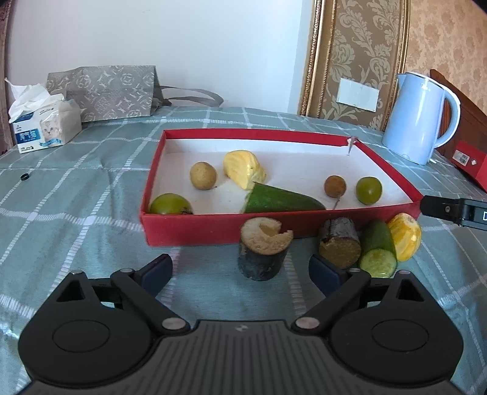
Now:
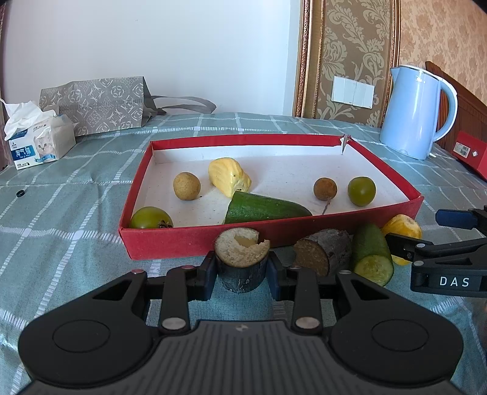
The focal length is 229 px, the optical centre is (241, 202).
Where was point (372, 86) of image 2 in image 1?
[377, 90]
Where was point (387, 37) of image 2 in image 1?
[395, 43]
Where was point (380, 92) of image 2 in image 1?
[384, 96]
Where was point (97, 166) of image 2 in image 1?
[106, 152]
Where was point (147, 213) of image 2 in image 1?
[169, 199]
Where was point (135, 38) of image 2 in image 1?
[145, 27]
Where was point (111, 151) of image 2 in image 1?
[120, 138]
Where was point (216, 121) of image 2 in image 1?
[224, 115]
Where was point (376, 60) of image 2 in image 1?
[383, 64]
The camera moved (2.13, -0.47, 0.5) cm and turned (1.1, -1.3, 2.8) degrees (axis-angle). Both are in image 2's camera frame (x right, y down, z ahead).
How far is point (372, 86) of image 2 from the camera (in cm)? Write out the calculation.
Same point in image 1: (377, 90)
Lens distortion: too large to triangulate
Estimated depth: about 64.3 cm
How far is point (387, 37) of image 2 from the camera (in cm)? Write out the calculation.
Same point in image 1: (395, 43)
Lens distortion: too large to triangulate
Estimated depth: about 53.4 cm
